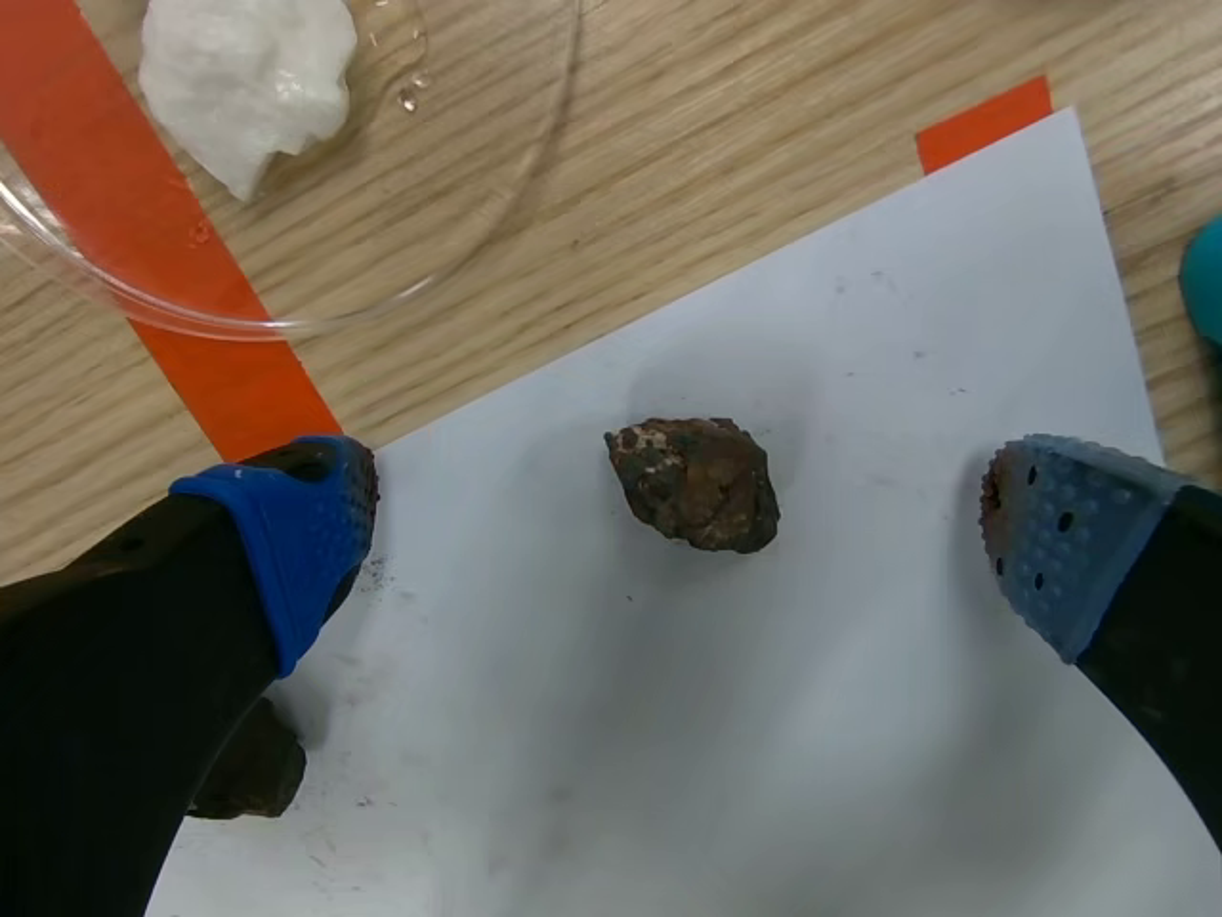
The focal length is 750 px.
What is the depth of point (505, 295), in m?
0.11
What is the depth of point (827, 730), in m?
0.14
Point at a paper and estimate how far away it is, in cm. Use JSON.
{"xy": [802, 767], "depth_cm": 14.1}
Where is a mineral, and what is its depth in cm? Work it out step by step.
Location: (692, 484)
Opposite edges: (623, 486), (772, 486)
Span in pixels = 772 - 623 = 149 px
Real span ~ 2.1 cm
Distance = focal length * real span / span in pixels = 750 * 2.1 / 149 = 10.6 cm
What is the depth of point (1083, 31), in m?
0.10
